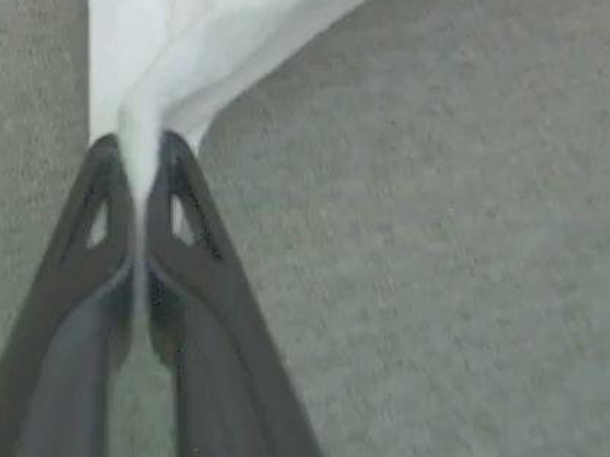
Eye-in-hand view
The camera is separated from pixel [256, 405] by 2.7 inches.
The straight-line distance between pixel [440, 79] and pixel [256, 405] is 4.1 inches.
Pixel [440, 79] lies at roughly 6.1 inches from the camera.
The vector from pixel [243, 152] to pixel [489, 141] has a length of 1.9 inches.
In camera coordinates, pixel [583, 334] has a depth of 5.5 inches.
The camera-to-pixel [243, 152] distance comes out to 5.5 inches.
